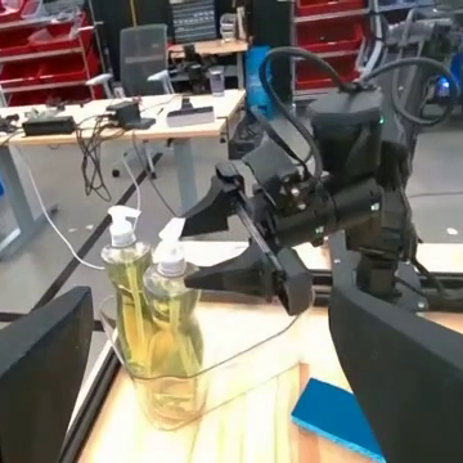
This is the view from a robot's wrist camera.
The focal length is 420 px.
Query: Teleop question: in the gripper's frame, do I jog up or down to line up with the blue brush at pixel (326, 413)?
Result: Down.
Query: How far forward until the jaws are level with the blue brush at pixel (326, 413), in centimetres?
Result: Around 28.4 cm.
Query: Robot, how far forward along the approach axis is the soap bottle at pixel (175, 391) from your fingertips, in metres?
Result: Around 0.282 m.
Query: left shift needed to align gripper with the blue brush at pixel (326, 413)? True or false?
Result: False.
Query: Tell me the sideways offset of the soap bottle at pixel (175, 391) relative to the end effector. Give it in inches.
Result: Left 0.5 in.
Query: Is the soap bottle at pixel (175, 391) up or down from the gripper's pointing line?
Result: Down.
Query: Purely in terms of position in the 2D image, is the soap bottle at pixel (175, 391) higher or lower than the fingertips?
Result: Lower.
